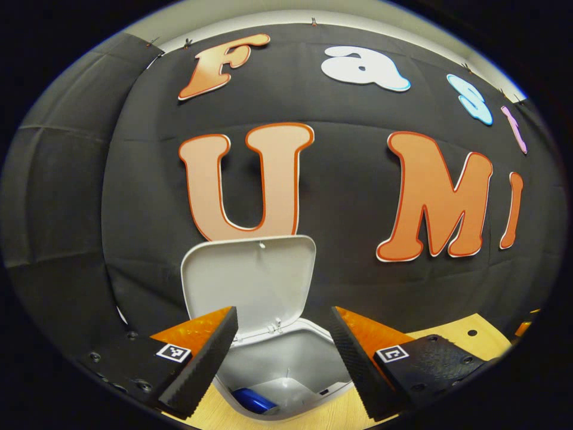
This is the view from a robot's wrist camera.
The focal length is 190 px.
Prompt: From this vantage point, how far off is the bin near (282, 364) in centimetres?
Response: 32

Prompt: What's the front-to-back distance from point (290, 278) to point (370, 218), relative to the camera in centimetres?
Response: 8

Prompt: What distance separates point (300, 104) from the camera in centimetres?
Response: 38

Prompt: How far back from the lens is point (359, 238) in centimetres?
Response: 40

